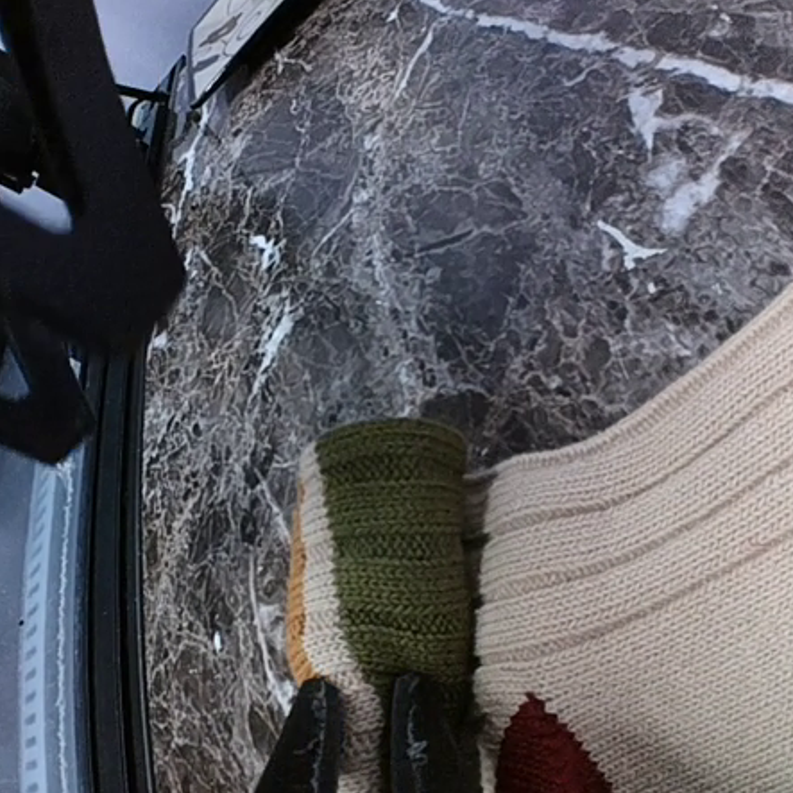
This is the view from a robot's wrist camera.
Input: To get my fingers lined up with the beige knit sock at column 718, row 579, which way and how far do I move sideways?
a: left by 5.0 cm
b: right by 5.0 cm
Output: b
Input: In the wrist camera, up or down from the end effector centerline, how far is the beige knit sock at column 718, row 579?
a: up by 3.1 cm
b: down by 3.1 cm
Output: a
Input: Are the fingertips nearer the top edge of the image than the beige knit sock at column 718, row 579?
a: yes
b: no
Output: b
